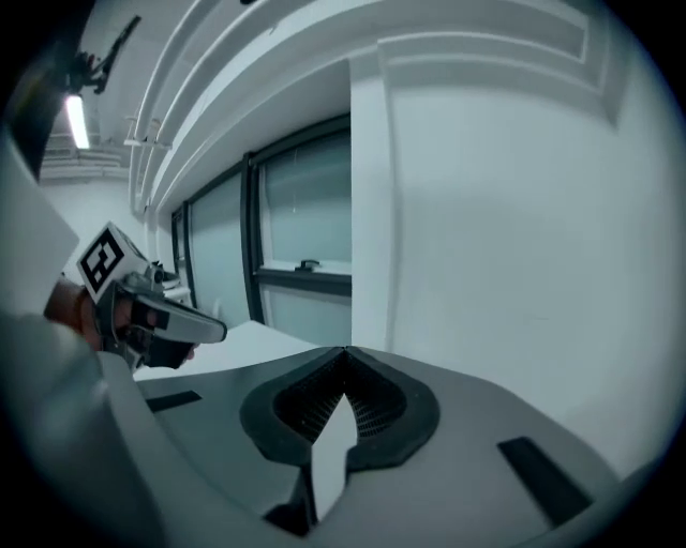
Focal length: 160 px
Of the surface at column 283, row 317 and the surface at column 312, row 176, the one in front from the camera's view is the surface at column 312, row 176.
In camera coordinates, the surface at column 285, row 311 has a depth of 110.0 cm.
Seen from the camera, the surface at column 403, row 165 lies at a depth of 37.9 cm.
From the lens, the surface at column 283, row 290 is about 106.8 cm away.
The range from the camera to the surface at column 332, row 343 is 97.4 cm.
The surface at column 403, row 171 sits 38.3 cm from the camera.
